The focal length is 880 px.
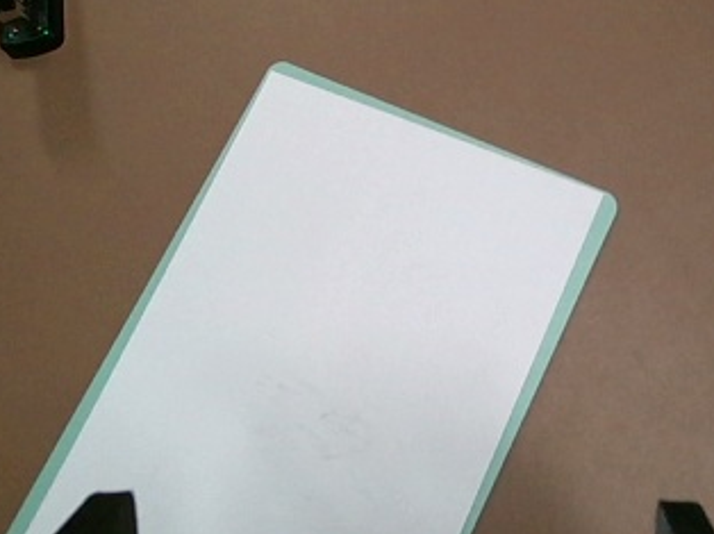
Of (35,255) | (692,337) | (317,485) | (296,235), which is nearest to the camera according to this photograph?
(692,337)

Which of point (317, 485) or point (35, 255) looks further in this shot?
point (35, 255)

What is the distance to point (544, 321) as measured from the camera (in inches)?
17.78

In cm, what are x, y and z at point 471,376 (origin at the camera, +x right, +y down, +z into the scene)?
(6.0, 5.6, 45.5)

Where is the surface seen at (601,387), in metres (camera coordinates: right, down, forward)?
(0.124, 0.061, 0.438)

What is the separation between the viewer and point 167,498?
0.482 metres

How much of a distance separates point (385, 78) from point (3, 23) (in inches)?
9.84

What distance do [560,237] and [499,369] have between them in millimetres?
77

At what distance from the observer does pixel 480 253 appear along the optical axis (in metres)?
0.469

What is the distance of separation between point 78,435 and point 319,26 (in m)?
0.269

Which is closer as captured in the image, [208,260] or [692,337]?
[692,337]

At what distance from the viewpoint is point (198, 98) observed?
538mm

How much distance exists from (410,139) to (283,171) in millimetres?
76

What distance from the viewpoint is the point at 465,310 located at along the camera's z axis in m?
0.464

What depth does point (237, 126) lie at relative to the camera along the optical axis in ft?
1.724

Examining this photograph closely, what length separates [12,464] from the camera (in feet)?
1.678

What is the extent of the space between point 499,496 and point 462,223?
0.142m

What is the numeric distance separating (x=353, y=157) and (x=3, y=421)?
0.796ft

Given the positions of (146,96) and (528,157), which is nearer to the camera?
(528,157)

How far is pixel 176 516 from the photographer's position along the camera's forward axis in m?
0.478

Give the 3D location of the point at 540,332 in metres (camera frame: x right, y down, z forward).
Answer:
(0.095, 0.034, 0.451)

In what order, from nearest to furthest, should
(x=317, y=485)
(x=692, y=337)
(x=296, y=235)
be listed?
1. (x=692, y=337)
2. (x=317, y=485)
3. (x=296, y=235)

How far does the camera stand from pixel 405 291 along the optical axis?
0.475m
